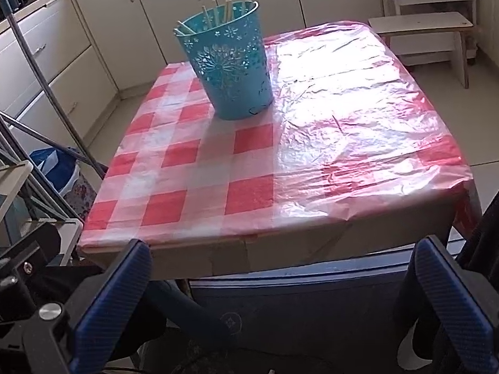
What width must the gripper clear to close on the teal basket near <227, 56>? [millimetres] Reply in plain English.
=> Edge to edge, the teal basket near <227, 56> spans 108 millimetres.
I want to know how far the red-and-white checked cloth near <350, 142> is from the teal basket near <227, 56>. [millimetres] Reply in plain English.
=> From the red-and-white checked cloth near <350, 142> to the teal basket near <227, 56> it is 205 millimetres.
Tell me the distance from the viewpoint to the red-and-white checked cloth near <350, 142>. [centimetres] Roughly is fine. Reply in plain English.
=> Relative to the camera, the red-and-white checked cloth near <350, 142> sits at a depth of 41 centimetres.
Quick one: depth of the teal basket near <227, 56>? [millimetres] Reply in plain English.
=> The z-distance from the camera to the teal basket near <227, 56> is 434 millimetres.
